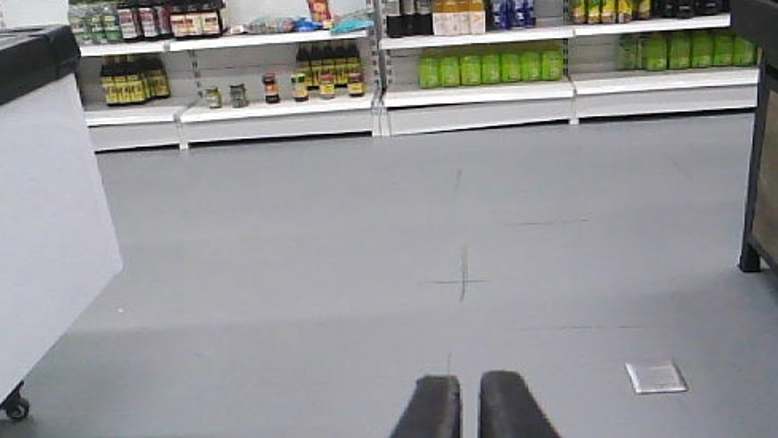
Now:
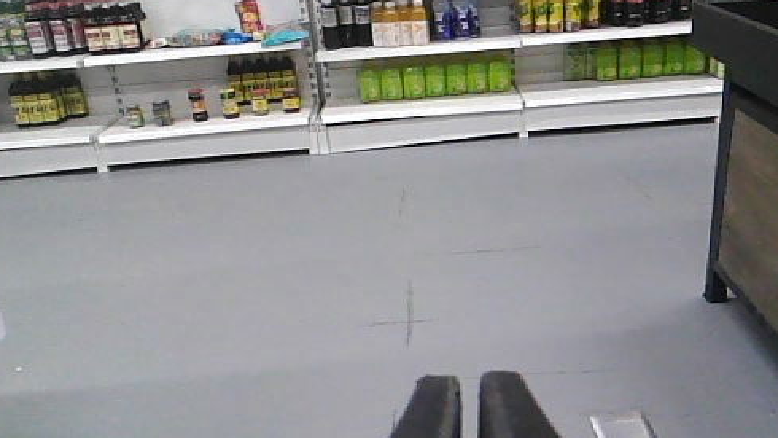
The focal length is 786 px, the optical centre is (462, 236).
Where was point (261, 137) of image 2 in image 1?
[328, 119]
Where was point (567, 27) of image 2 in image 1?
[618, 19]
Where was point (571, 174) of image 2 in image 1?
[619, 157]
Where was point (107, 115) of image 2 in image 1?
[187, 97]
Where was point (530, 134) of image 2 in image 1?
[581, 121]
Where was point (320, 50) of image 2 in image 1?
[384, 38]
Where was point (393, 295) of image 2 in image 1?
[449, 259]
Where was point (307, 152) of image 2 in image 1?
[370, 133]
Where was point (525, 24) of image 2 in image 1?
[578, 15]
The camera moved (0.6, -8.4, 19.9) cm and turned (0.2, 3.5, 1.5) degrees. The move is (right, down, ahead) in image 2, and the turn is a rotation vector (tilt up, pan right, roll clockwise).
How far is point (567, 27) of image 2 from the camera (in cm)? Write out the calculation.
Same point in image 1: (618, 19)
Lens distortion: small
Without the rotation = (618, 19) rotated by (-0.2, -3.5, -1.5) degrees = (563, 21)
Disparity in y = 21 − 27 = -6 px, too small to triangulate
Depth ≈ 347.4 cm
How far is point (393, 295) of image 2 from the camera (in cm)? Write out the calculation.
Same point in image 1: (449, 259)
Lens distortion: small
Without the rotation = (449, 259) rotated by (-0.2, -3.5, -1.5) degrees = (402, 263)
Disparity in y = 263 − 295 = -32 px
Pixels from centre = 263 − 236 = 27 px
Depth = (focal length × move down − pixels from centre × move ahead) / disparity = (786 × (-8.4) − 27 × 19.9) / (-32) = (-6602.4 − 537.3) / (-32) = -7139.7 / (-32) = 223.1 cm
